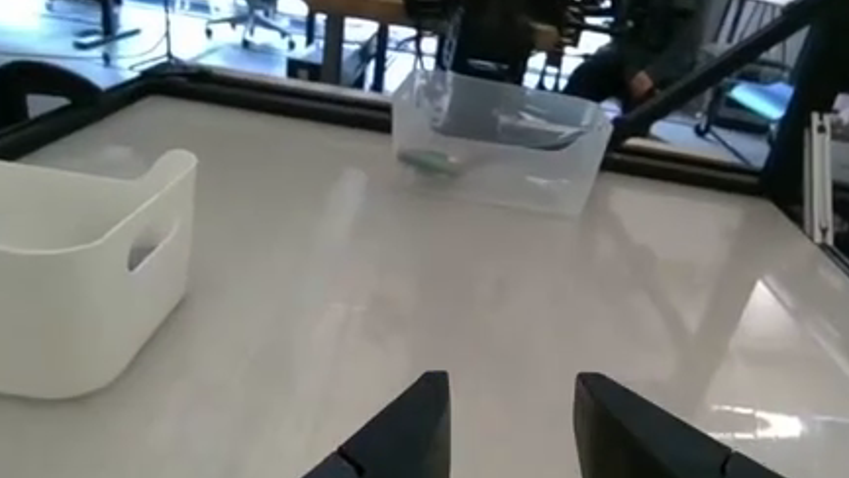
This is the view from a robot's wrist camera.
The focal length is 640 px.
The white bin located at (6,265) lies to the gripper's left.
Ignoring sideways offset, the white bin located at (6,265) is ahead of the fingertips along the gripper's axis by 13.9 cm.
